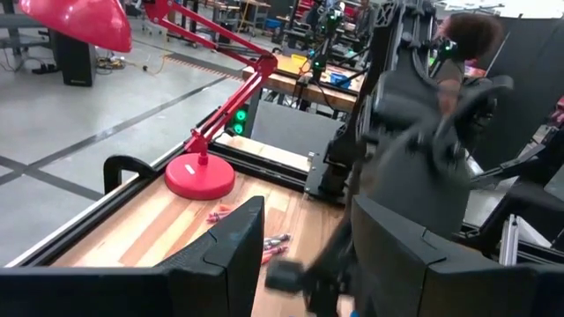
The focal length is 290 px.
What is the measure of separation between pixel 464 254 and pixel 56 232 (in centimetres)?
52.6

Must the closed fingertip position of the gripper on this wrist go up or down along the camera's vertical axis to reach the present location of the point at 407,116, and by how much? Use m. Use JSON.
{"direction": "up", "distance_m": 0.059}

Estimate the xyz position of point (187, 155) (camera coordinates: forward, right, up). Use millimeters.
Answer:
(658, -223, 13)

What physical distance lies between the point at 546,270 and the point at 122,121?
3.070 m

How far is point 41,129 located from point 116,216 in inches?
95.79

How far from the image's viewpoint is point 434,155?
19.1 centimetres

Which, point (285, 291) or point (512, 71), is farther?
point (512, 71)

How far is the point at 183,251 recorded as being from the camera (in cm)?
6.5

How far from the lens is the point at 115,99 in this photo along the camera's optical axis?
3.025 metres

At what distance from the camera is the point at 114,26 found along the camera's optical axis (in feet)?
1.204

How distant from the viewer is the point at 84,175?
1891 millimetres

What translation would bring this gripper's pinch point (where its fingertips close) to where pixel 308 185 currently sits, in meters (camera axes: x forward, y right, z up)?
(0.568, 0.049, -0.039)

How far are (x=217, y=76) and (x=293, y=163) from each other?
4.305m

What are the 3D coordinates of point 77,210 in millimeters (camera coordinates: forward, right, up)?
(1610, -1173, -286)

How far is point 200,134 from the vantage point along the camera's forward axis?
23.56 inches

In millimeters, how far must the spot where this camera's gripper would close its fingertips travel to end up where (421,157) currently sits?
119

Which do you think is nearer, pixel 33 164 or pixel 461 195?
pixel 461 195

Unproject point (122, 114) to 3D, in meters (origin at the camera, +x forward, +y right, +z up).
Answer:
(2.782, -1.587, 0.451)

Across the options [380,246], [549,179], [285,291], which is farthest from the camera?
[549,179]

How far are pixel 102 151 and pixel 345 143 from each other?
2.201 meters

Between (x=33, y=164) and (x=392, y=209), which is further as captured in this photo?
(x=33, y=164)

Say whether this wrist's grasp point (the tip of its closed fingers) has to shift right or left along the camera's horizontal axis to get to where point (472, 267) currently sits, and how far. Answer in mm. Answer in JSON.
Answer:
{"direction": "right", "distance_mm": 28}

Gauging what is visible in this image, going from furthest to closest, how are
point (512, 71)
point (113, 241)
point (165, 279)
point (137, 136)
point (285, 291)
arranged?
point (512, 71), point (137, 136), point (113, 241), point (285, 291), point (165, 279)

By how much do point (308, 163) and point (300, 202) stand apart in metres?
0.180

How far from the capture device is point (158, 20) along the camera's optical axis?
0.424 m

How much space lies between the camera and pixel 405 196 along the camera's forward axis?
18.4 cm

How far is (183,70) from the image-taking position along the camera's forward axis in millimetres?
4544
